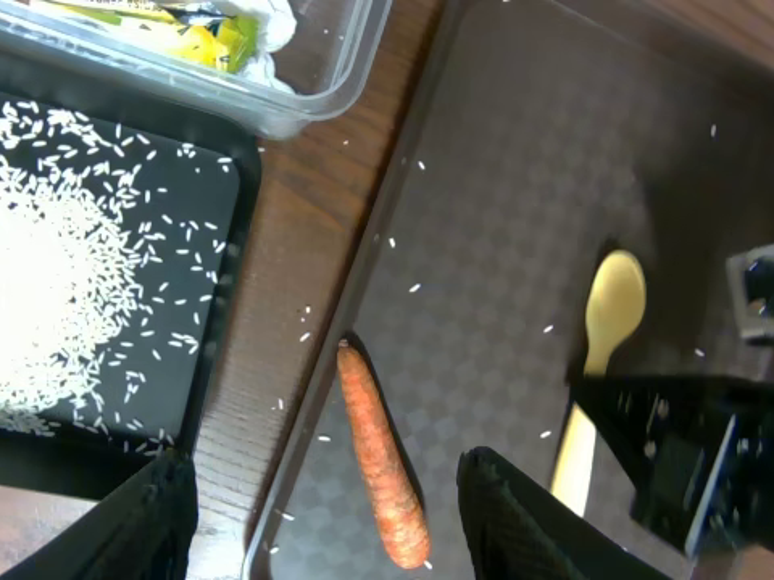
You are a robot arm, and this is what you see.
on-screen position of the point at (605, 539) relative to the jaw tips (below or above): Below
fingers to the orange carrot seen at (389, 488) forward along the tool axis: 13.3 cm
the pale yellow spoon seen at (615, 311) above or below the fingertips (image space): Above
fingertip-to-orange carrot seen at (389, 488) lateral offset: Right 3.6 cm
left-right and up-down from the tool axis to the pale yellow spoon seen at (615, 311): Right 17.8 cm, then down 7.9 cm
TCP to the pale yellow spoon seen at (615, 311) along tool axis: 20.9 cm
